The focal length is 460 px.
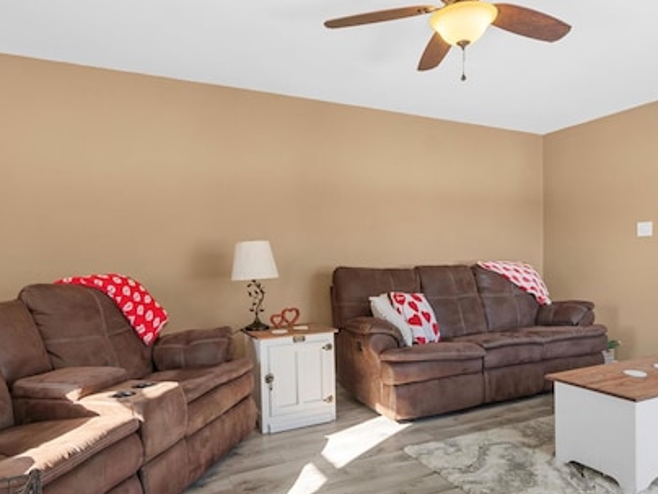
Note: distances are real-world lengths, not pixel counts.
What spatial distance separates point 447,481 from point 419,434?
64cm

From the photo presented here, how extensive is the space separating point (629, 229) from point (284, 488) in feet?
12.9

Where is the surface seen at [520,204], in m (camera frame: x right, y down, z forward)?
(2.13, -0.46, 5.05)

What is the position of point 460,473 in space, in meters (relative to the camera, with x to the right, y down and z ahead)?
(0.67, 1.16, 2.28)

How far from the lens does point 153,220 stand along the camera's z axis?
3.49 meters

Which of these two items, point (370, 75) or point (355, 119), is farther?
point (355, 119)

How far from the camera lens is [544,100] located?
405 cm

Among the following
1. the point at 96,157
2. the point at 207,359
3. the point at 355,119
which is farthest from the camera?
the point at 355,119

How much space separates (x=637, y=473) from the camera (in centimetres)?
200

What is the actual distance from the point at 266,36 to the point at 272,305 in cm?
200

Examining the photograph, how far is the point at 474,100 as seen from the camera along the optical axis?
4.07m

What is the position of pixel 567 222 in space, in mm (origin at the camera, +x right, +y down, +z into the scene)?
(2582, -257, 4879)

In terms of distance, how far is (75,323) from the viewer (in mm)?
2538

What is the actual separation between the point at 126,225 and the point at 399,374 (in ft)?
7.26

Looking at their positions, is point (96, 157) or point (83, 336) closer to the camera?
point (83, 336)

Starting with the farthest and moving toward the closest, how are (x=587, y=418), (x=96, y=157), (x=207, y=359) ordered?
(x=96, y=157) → (x=207, y=359) → (x=587, y=418)

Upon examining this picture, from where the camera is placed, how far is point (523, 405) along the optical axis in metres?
3.34

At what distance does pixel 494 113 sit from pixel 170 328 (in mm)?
3516

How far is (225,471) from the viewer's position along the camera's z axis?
2.43 metres

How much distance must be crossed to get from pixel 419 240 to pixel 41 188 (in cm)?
312

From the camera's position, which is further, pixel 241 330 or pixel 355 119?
pixel 355 119

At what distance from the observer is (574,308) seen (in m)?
3.92

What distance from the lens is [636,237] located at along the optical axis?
4.21 m
